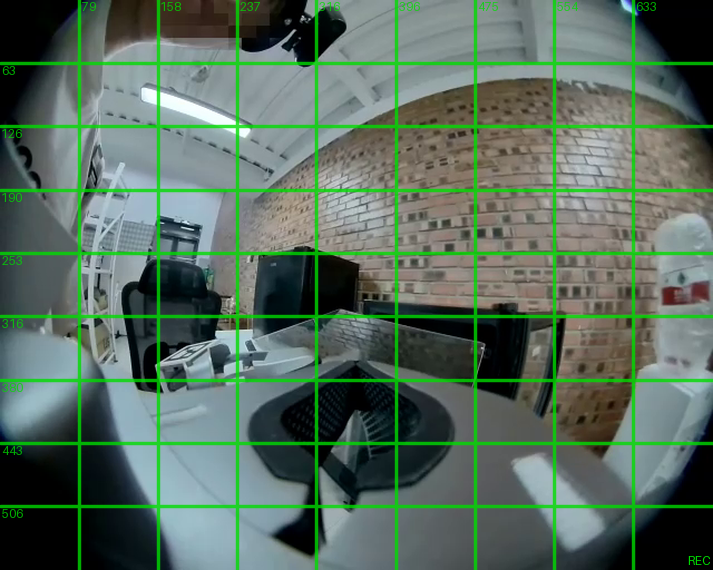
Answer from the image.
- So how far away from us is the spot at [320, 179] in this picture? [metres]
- 1.305 meters
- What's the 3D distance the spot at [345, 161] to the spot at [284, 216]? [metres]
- 0.856 meters
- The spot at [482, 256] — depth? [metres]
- 0.587 meters
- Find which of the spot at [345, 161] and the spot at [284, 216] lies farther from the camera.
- the spot at [284, 216]
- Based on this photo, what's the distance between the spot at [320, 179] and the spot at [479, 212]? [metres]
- 1.239 meters
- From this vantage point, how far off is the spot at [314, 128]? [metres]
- 1.532 meters
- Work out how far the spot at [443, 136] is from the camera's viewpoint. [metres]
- 0.696 meters
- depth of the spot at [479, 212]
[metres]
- 0.601 meters
